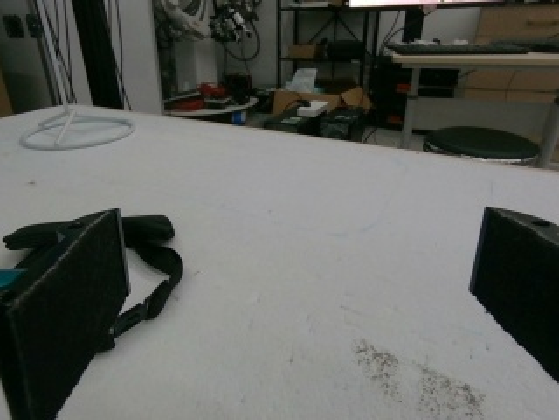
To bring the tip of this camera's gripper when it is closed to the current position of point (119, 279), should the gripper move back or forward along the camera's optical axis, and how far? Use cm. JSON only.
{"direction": "back", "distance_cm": 2.4}

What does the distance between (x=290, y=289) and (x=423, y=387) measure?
0.08 m

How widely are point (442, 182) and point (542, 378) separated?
0.20 metres

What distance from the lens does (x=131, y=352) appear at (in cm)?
16.5

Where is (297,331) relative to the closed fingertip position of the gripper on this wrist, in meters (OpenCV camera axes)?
(0.006, 0.051, 0.067)

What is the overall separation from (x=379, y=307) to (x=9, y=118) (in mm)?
624

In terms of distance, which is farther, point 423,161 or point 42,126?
point 42,126

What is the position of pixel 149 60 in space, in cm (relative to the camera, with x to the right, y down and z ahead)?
(-85.0, -97.4, 242.0)

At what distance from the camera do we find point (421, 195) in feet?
1.03

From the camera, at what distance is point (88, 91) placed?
154.8 centimetres

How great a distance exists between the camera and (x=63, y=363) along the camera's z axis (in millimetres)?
66

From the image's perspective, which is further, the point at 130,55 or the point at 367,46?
the point at 367,46

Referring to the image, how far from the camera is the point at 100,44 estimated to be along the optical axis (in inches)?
51.95

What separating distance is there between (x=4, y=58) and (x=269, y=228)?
262.3 centimetres

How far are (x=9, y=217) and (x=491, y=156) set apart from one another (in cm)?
113.4

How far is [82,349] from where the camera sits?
0.07 meters

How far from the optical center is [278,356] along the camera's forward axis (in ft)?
0.55

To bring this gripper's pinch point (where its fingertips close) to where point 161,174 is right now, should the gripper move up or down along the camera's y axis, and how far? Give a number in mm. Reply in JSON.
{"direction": "up", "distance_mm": 40}

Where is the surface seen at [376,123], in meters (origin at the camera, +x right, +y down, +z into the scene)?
(0.660, -0.593, 2.640)

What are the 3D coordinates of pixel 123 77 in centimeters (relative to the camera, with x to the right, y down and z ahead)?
(-97.4, -82.2, 230.1)

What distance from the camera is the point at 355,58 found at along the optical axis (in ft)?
9.51

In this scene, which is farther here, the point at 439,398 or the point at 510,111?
the point at 510,111

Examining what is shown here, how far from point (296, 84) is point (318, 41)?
27.93 inches

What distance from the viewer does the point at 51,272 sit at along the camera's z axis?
0.209ft

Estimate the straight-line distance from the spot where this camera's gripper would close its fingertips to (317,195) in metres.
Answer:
0.20

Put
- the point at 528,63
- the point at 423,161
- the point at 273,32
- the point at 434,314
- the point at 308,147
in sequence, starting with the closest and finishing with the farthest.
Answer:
the point at 434,314 < the point at 423,161 < the point at 308,147 < the point at 528,63 < the point at 273,32

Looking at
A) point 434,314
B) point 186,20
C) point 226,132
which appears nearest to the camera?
point 434,314
